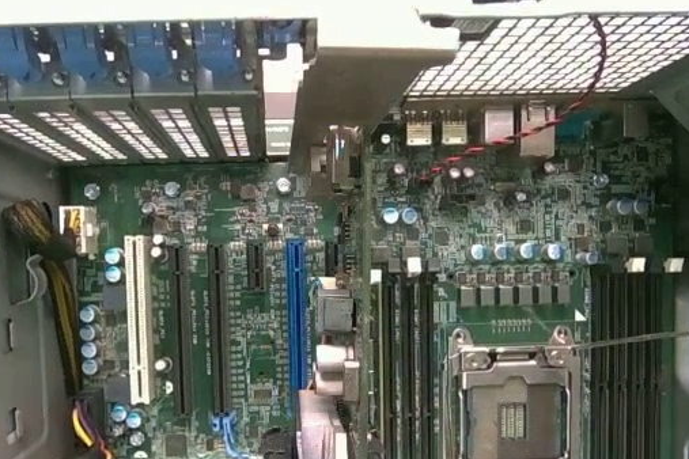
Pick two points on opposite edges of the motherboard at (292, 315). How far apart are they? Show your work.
Actual size ≈ 27.3 cm
Endpoints: (80, 315), (593, 315)
Size in pixels = 593 - 80 = 513 px
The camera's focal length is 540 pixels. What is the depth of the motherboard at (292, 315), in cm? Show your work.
Distance = focal length * actual size / size in pixels = 540 * 27.3 / 513 = 28.7 cm
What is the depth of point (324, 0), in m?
0.13
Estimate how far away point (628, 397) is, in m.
0.29
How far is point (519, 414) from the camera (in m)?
0.29
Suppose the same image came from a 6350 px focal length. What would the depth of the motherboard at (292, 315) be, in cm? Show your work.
Distance = focal length * actual size / size in pixels = 6350 * 27.3 / 513 = 337.9 cm
